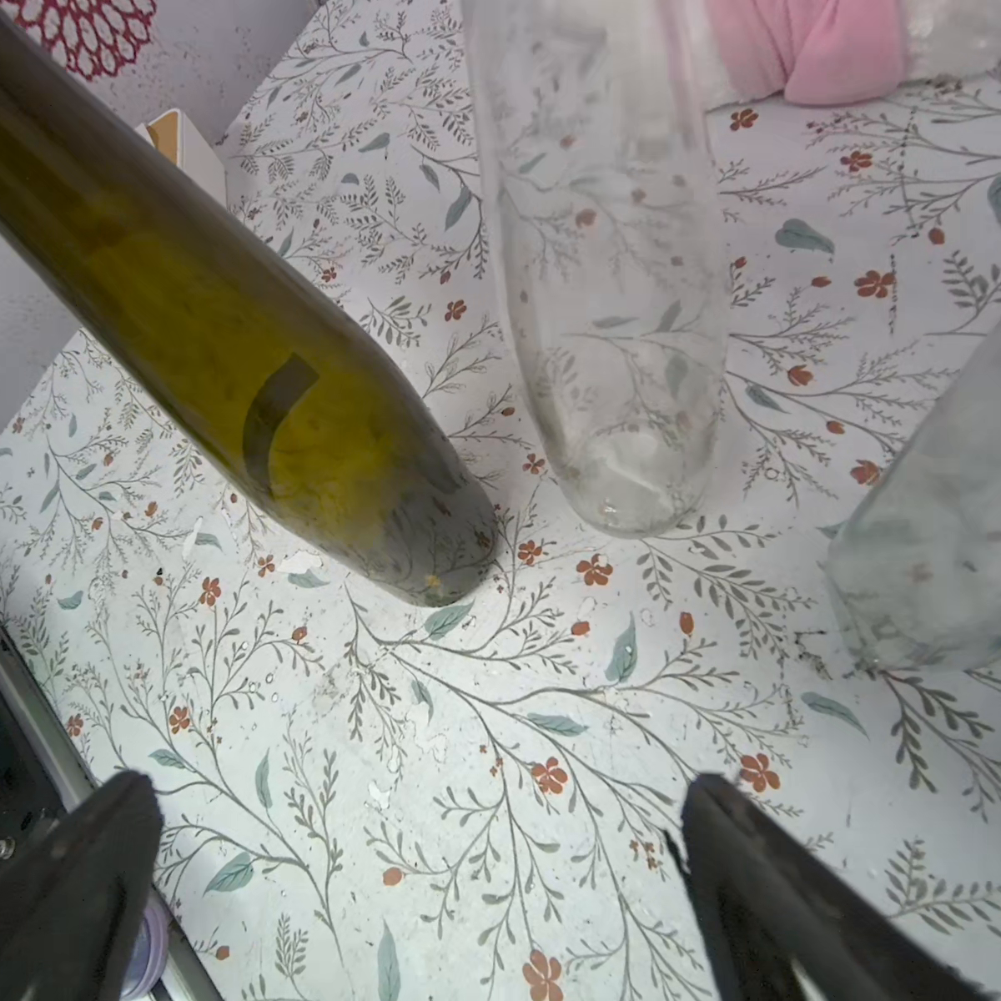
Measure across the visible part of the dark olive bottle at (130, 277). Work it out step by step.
Physical span ≈ 4.3 cm
Opposite edges: (85, 323), (209, 199)
Span in pixels = √((209 - 85)² + (323 - 199)²) = 175 px
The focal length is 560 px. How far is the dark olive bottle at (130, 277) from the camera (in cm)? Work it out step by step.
Distance = focal length × physical span / span in pixels = 560 × 4.3 / 175 = 13.8 cm
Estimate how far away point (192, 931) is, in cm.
30.9
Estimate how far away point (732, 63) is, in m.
0.320
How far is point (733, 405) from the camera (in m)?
0.299
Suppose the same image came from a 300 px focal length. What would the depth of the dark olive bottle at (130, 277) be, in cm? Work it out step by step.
Distance = focal length × physical span / span in pixels = 300 × 4.3 / 175 = 7.4 cm
